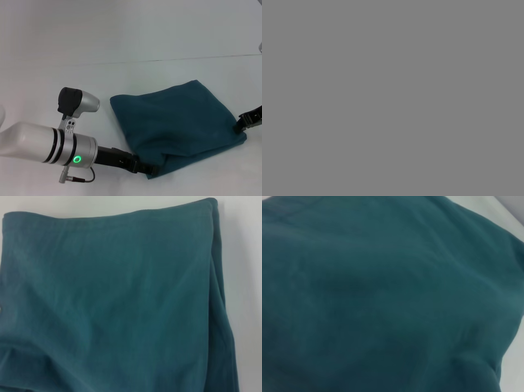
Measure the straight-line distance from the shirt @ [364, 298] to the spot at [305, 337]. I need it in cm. 6.2 cm
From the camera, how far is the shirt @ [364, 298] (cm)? 25.0 cm
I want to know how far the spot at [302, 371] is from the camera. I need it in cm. 18.9 cm
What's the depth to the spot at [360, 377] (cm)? 20.8 cm
